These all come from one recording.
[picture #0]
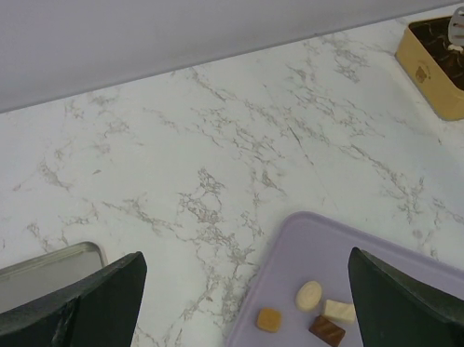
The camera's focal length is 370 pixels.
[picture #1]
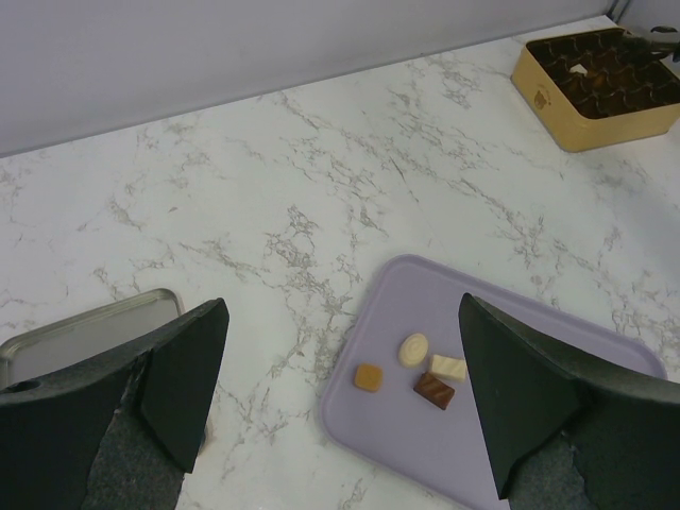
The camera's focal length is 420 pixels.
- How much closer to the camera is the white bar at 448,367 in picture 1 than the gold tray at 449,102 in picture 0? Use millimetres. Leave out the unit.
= 141
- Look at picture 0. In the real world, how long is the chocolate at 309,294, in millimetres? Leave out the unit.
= 38
